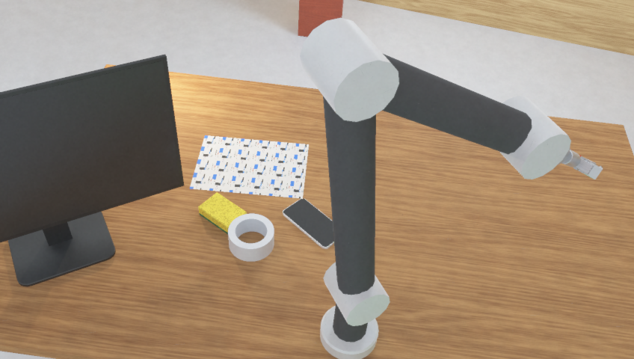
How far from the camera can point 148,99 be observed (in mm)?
1333

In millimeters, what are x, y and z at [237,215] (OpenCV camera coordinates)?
(-196, 89, 1565)

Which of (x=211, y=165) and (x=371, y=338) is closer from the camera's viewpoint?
(x=371, y=338)

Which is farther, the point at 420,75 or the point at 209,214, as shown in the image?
the point at 209,214

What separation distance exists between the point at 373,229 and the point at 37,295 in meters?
0.81

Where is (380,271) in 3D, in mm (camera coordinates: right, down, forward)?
(152, 219, 1506)

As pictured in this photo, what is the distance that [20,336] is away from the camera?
1.34 metres

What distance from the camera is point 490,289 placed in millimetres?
1487

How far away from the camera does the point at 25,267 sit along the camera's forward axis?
1.45m

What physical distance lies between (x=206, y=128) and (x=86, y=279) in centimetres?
57.5

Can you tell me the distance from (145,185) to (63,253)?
245 mm

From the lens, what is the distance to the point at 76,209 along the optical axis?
1443 millimetres

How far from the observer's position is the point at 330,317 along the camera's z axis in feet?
4.50

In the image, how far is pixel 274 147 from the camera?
5.862 ft

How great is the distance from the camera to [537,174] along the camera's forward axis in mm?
1044

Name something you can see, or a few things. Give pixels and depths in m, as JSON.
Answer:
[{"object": "sponge", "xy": [220, 212], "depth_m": 1.570}, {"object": "phone", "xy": [311, 222], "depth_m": 1.591}]

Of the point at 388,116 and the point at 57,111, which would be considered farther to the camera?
the point at 388,116

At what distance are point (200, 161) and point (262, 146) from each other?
0.18 m
